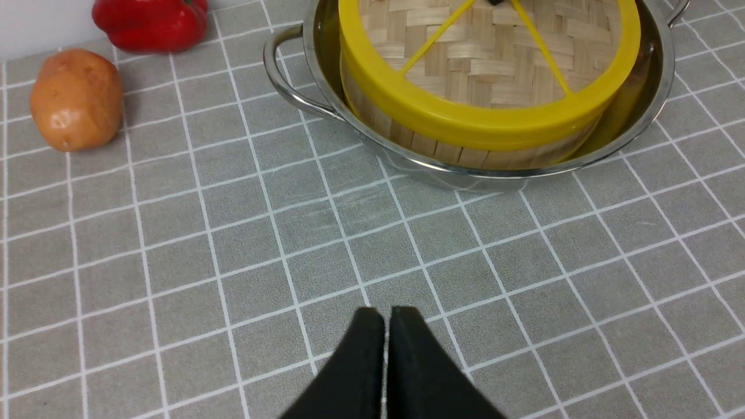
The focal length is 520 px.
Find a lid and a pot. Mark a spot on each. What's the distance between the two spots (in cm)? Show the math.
Lid: pixel (485, 73), depth ≈ 35.4 cm
Pot: pixel (632, 111), depth ≈ 38.1 cm
Difference across the image ≈ 11.3 cm
Depth difference = 38.1 − 35.4 = 2.7 cm
Straight-line distance = √(difference across the image² + depth difference²) = √(11.3² + 2.7²) = 11.6 cm
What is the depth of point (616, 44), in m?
0.374
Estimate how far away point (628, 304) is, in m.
0.371
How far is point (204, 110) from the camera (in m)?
0.446
